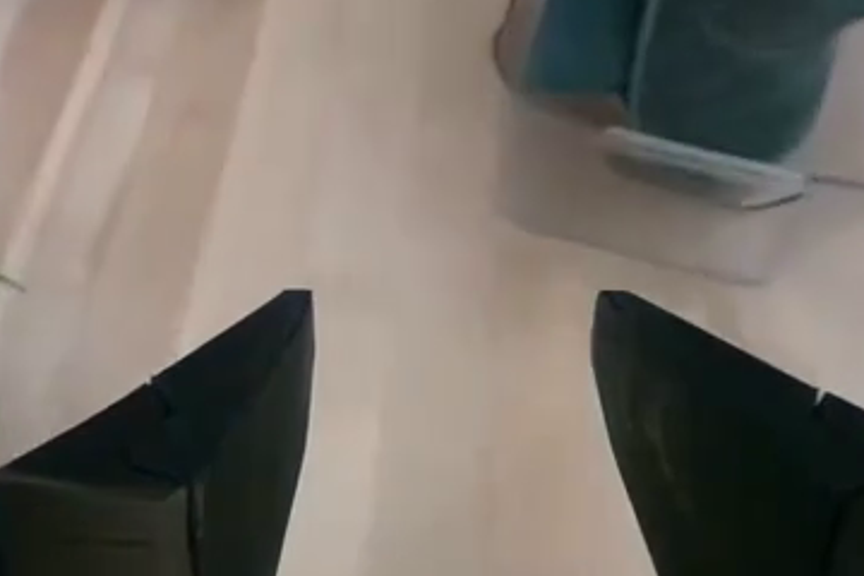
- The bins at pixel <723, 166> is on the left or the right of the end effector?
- Right
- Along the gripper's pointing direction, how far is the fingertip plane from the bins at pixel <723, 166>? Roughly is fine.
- ~24 centimeters
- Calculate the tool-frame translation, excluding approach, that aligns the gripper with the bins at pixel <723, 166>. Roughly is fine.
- Right by 15 centimeters, down by 5 centimeters
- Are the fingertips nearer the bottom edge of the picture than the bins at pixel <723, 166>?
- Yes
